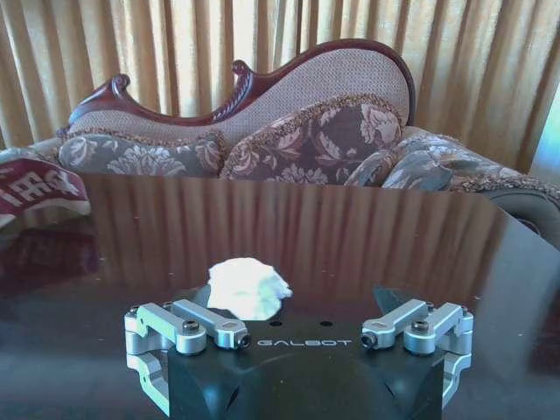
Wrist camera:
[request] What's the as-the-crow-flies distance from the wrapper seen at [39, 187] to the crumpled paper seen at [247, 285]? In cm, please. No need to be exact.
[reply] About 26 cm.
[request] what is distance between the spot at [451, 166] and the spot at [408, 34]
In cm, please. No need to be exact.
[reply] They're about 134 cm apart.
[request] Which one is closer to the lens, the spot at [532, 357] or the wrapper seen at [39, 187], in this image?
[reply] Pretty sure it's the spot at [532, 357].
